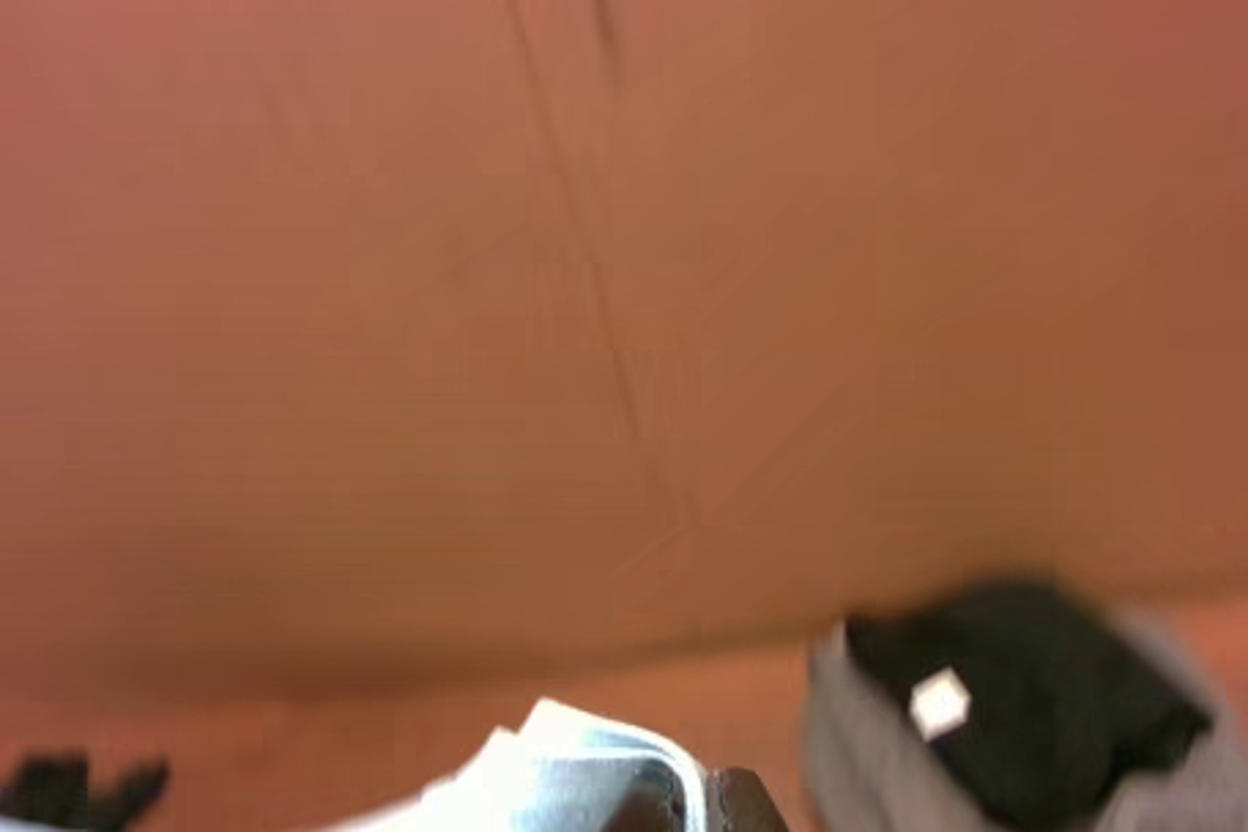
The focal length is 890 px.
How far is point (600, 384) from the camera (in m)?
0.659
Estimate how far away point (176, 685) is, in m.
0.888
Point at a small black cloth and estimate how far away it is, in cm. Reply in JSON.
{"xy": [1079, 721], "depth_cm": 58.9}
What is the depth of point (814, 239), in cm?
58.9
